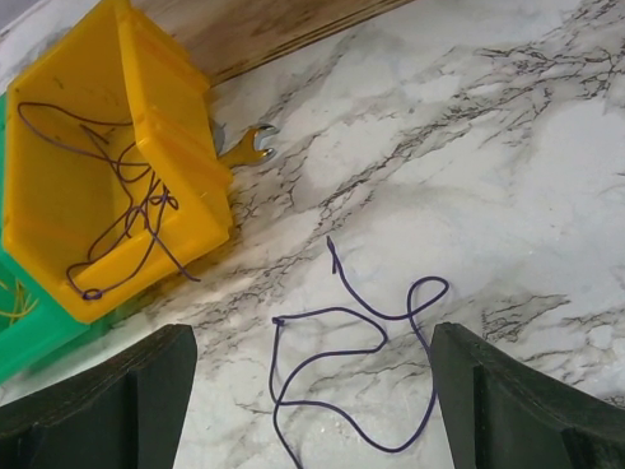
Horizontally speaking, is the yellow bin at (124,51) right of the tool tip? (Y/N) N.
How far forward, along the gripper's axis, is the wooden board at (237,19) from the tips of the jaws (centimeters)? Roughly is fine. Roughly 31 centimeters.
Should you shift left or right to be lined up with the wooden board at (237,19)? Going by the photo, left.
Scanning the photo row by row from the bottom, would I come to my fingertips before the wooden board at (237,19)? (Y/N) Y.
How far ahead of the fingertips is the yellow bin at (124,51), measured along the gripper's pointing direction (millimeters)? I'd say 207 millimeters.
